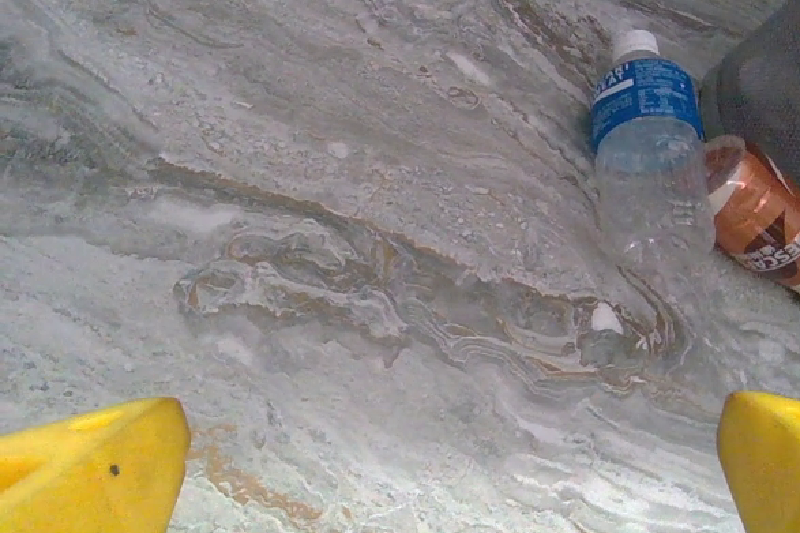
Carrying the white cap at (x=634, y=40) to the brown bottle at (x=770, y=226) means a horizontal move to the right in the frame.
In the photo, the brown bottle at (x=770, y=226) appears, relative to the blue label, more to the right.
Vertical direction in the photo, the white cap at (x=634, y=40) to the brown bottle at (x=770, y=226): down.
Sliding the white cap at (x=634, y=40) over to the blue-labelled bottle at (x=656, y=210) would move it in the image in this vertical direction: down.
